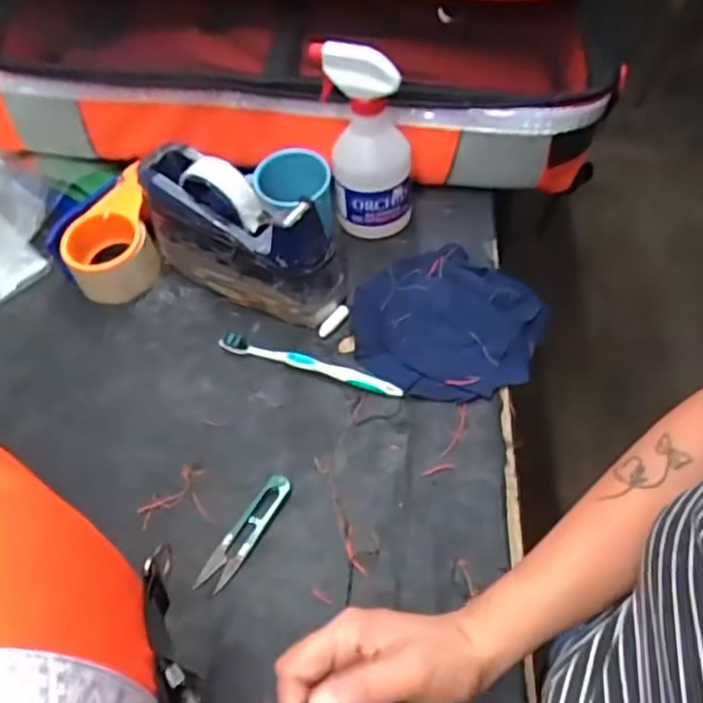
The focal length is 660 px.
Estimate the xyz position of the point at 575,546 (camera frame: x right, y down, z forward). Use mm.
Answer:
(127, 110, 376)

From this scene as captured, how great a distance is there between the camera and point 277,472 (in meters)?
0.547

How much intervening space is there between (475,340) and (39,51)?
63.9cm

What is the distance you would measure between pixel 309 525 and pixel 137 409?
0.633 ft

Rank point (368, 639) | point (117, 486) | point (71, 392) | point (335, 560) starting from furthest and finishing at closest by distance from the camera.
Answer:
1. point (71, 392)
2. point (117, 486)
3. point (335, 560)
4. point (368, 639)

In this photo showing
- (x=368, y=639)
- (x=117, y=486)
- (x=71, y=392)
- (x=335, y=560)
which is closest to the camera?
(x=368, y=639)

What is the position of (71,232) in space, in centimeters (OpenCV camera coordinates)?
(-28.0, -11.9, 66.5)

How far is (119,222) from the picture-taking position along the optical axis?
677 mm

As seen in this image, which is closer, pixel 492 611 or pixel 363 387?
pixel 492 611

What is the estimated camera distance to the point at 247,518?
1.708ft

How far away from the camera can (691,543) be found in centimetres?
24.1

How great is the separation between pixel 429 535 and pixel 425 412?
10.9cm

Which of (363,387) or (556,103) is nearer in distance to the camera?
(363,387)

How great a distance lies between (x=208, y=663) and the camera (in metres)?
0.468

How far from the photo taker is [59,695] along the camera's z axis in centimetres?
23.9

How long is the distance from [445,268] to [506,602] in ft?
1.172

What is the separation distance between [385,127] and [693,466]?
1.363 ft

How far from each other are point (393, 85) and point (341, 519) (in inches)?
14.68

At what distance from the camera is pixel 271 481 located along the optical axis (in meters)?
0.533

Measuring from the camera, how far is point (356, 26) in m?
0.900

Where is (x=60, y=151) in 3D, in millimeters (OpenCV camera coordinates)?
(-325, -224, 743)

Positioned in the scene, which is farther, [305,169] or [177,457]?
[305,169]

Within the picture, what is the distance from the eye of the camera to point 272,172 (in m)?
0.673
